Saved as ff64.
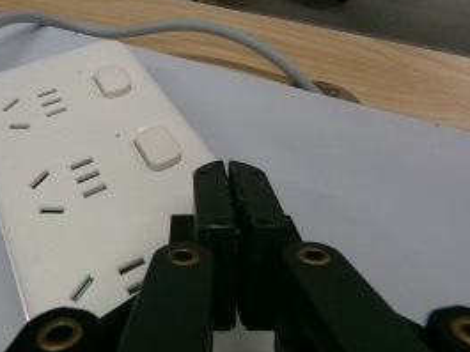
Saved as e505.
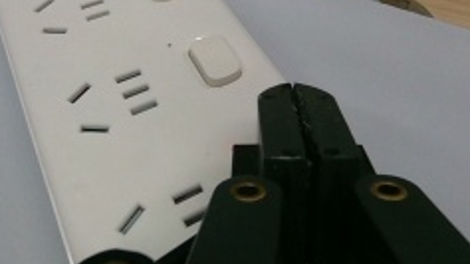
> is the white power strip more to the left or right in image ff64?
left
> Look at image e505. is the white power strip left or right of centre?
left
